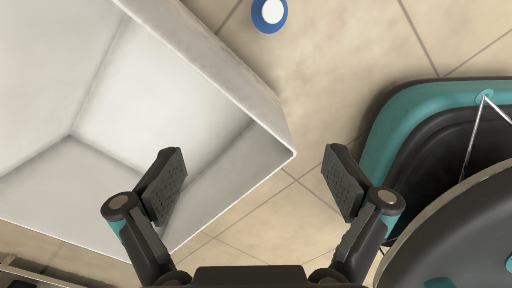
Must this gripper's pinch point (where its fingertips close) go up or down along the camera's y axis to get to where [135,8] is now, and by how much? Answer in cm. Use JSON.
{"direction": "up", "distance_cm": 16.0}

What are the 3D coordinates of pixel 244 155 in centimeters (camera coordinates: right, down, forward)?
(-2.7, 2.7, 45.5)

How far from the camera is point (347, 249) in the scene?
69 millimetres

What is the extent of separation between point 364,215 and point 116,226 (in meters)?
0.108

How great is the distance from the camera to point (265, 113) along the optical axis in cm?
31.3

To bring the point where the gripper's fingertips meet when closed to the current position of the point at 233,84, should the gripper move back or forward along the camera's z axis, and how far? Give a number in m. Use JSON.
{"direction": "forward", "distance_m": 0.155}

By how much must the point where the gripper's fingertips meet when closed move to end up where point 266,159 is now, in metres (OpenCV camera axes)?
(0.021, 0.018, 0.225)

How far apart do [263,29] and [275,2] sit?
6.7 cm

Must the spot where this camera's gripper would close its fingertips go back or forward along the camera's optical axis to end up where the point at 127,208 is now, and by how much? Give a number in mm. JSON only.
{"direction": "back", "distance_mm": 50}

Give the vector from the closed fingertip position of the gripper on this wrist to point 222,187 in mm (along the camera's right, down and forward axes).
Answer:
(-75, 89, 306)

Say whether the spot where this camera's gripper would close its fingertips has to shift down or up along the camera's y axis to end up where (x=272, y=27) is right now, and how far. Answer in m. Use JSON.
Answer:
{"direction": "up", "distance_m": 0.192}

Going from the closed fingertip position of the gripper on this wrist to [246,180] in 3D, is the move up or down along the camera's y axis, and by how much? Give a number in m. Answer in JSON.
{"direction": "down", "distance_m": 0.060}

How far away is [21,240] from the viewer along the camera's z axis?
868mm

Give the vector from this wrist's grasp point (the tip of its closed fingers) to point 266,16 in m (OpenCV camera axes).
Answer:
(0.016, -0.177, 0.118)

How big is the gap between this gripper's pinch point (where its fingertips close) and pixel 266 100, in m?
0.260

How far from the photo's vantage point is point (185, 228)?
0.467 metres

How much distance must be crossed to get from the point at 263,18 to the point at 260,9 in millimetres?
23

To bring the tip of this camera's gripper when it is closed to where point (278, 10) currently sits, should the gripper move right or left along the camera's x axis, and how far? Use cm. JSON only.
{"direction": "right", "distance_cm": 3.1}

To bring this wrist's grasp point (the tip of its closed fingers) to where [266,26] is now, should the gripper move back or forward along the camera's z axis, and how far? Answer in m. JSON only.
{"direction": "forward", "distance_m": 0.164}

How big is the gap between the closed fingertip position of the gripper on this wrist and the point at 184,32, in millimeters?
251
